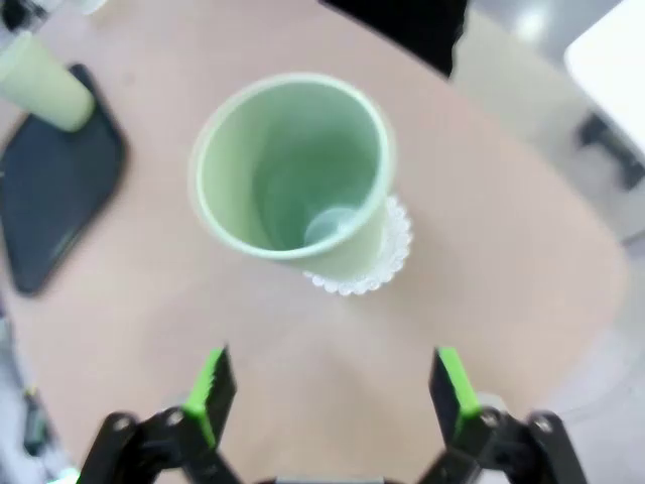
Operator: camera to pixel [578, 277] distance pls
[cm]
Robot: The estimated depth of pixel [578, 277] from the camera is 25.4 centimetres.
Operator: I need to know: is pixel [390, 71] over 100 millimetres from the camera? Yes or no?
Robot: yes
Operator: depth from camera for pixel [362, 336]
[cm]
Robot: The distance between the lens and pixel [362, 336] is 28.4 centimetres.
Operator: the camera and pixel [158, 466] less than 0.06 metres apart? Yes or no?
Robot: no
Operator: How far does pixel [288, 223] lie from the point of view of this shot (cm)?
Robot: In this image, the depth of pixel [288, 223] is roughly 27.8 centimetres.
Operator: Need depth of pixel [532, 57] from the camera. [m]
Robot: In this image, the depth of pixel [532, 57] is roughly 1.240 metres.
